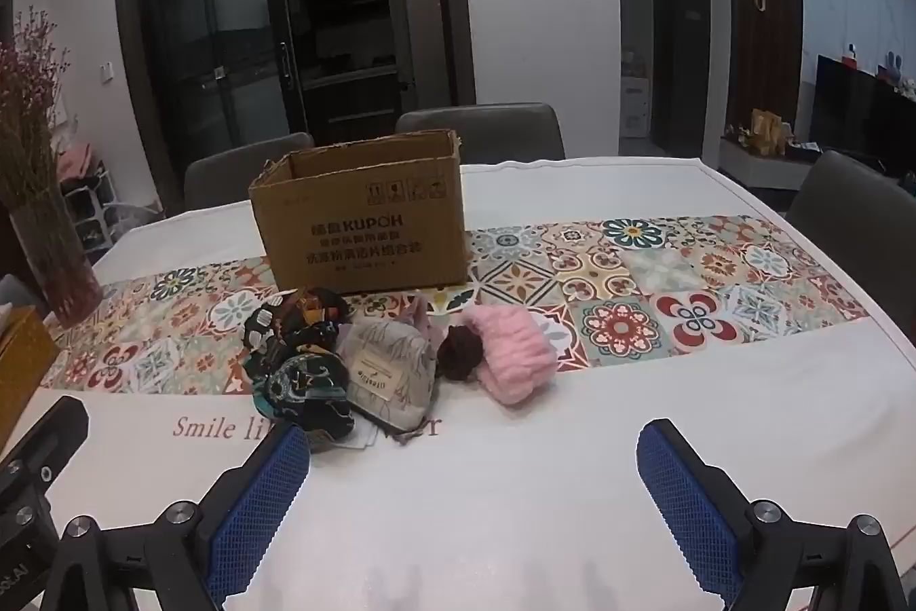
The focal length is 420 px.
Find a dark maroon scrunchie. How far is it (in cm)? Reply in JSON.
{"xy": [459, 356], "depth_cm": 34.6}
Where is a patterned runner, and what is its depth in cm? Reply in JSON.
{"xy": [670, 299], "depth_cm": 43.7}
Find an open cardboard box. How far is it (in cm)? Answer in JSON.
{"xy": [361, 219], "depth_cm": 42.5}
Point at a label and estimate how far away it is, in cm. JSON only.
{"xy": [389, 379], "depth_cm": 33.6}
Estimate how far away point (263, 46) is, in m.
1.35
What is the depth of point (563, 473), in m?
0.29
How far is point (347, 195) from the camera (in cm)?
40.8
